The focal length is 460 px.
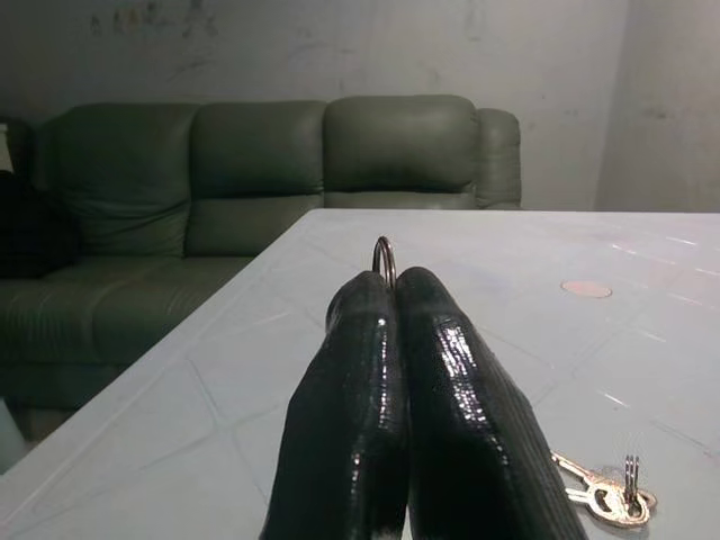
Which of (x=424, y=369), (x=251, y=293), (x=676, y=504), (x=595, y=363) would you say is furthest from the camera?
(x=251, y=293)

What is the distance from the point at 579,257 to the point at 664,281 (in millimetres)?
98

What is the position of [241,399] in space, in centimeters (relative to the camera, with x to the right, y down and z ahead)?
(-7.5, 8.3, 28.8)

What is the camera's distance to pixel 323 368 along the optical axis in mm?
67

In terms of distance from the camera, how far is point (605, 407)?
0.28 m

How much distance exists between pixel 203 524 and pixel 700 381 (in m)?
0.31

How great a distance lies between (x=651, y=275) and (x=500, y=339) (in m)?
0.25

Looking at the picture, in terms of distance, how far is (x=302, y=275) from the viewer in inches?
19.85

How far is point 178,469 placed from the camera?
234 millimetres

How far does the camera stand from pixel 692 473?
22.7cm

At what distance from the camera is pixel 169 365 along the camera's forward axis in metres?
0.33

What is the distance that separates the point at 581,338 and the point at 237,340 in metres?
0.27

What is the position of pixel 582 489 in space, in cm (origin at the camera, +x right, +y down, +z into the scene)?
(10.6, 10.6, 21.8)

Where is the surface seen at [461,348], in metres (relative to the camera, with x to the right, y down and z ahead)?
(0.015, 0.012, 0.067)

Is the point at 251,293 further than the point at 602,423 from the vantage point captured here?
Yes

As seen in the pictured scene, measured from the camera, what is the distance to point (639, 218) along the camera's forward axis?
31.92 inches

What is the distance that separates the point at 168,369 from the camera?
12.69 inches

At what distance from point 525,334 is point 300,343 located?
18.0cm

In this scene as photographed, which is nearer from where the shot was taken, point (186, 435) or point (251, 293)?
point (186, 435)

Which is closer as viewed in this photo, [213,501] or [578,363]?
[213,501]

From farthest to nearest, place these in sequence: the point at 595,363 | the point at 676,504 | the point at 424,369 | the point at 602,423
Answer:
the point at 595,363, the point at 602,423, the point at 676,504, the point at 424,369

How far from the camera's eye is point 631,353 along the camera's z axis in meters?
0.34

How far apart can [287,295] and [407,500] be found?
39.1 centimetres
